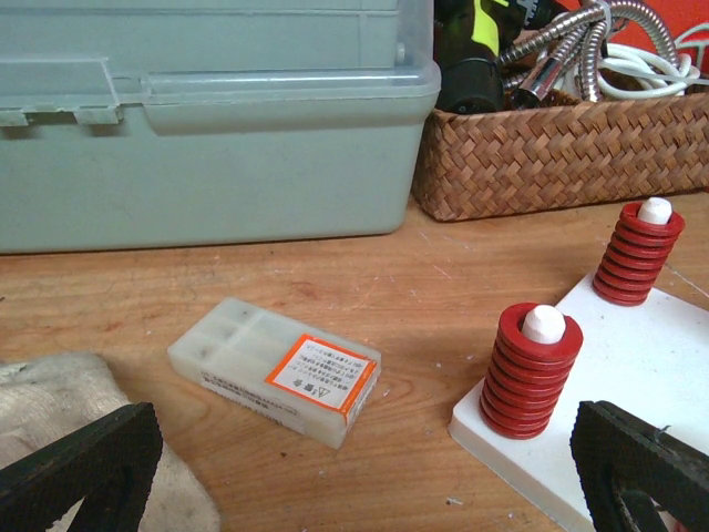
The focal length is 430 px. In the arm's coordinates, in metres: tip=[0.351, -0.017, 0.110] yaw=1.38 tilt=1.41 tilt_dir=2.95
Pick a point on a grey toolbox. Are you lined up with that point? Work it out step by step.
Grey toolbox: pixel (166, 122)
Going straight down, the gripper lands: below the image
Offset right in the image ≈ -0.111 m
Offset up in the image ≈ 0.184 m
Image right, in the arm's axes = (cos(yaw), sin(yaw)) = (cos(1.38), sin(1.38)) = (0.190, 0.982)
Image up, in the arm's axes = (-sin(yaw), cos(yaw)) = (-0.982, 0.190)
Move = offset right * image right + offset up * image up = -0.111 * (0.190, 0.982) + 0.184 * (-0.982, 0.190) = (-0.202, -0.074) m
Target = tip + move = (0.351, -0.017) + (-0.202, -0.074) = (0.149, -0.091) m
Distance to move = sqrt((-0.202)^2 + (-0.074)^2) = 0.215 m
Lined up (within 0.02 m)? 0.215 >= 0.02, so no
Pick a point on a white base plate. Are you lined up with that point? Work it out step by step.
White base plate: pixel (644, 357)
Going straight down, the gripper lands: below the image
Offset right in the image ≈ 0.140 m
Offset up in the image ≈ 0.093 m
Image right, in the arm's axes = (cos(yaw), sin(yaw)) = (cos(1.38), sin(1.38)) = (0.190, 0.982)
Image up, in the arm's axes = (-sin(yaw), cos(yaw)) = (-0.982, 0.190)
Move = offset right * image right + offset up * image up = 0.140 * (0.190, 0.982) + 0.093 * (-0.982, 0.190) = (-0.065, 0.155) m
Target = tip + move = (0.351, -0.017) + (-0.065, 0.155) = (0.286, 0.138) m
Distance to move = sqrt((-0.065)^2 + 0.155^2) = 0.168 m
Lined up (within 0.02 m)? 0.168 >= 0.02, so no
